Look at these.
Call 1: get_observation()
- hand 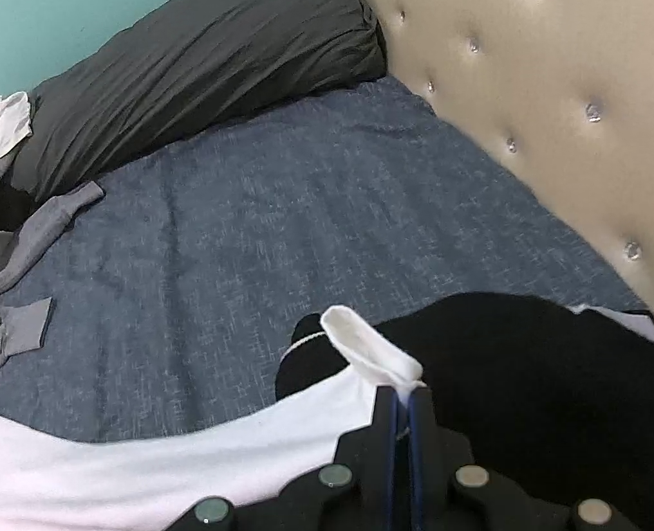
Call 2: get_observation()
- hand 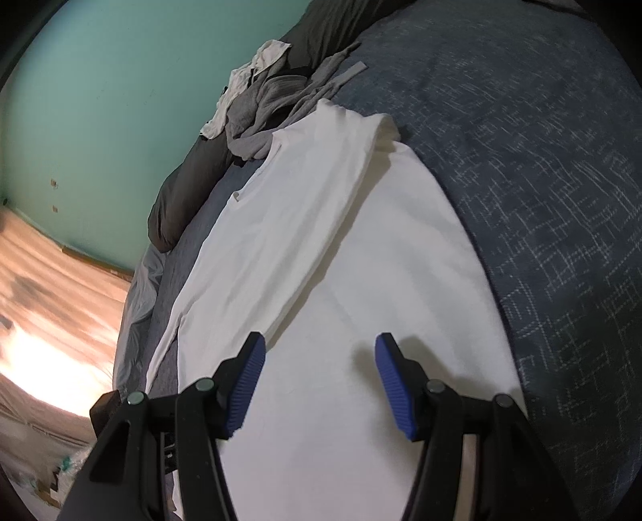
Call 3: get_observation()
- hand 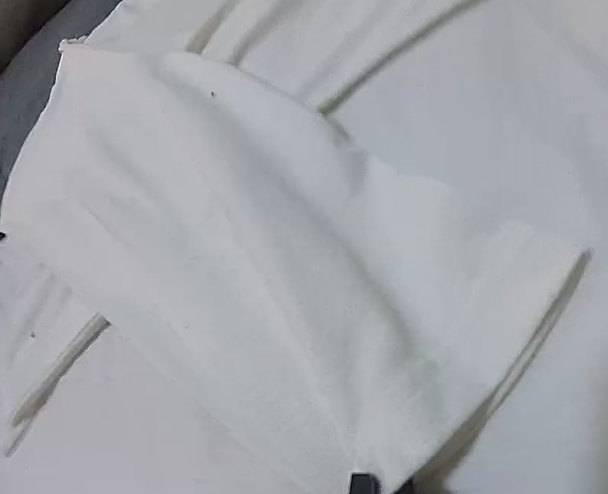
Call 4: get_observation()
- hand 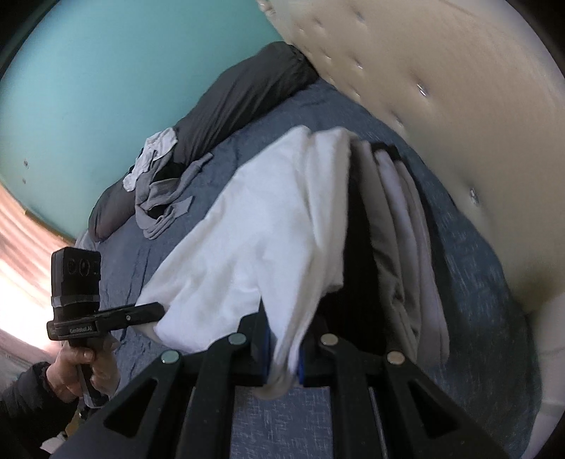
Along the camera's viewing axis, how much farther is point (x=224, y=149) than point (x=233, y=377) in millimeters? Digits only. 695
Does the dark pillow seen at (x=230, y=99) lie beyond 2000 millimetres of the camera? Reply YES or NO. NO
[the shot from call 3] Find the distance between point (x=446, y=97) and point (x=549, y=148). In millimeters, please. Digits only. 42
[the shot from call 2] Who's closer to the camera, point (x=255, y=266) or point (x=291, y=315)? point (x=291, y=315)
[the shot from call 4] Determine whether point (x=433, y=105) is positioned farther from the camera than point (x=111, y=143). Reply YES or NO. NO
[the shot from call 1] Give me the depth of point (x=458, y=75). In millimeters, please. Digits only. 476
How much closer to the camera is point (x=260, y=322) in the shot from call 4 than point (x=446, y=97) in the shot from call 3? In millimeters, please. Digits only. 59
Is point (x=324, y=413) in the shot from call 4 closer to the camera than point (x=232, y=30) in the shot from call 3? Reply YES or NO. YES
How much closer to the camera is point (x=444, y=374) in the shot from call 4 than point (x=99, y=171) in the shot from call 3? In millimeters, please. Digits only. 140
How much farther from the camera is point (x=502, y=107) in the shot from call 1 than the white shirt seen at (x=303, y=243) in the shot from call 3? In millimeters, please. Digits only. 265
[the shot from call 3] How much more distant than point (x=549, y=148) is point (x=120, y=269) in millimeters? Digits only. 82
